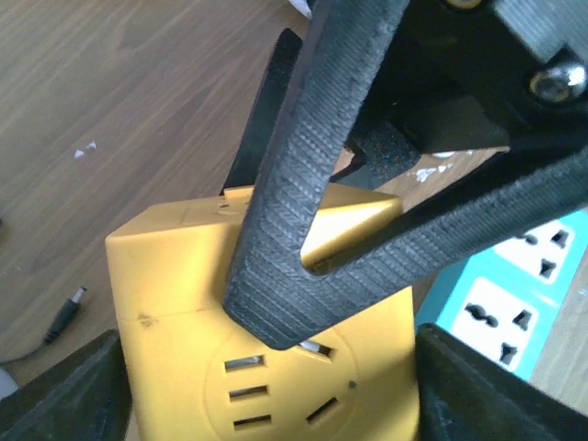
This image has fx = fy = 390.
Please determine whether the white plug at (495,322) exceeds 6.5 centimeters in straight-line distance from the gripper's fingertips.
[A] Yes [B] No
A
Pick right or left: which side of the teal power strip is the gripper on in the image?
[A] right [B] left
B
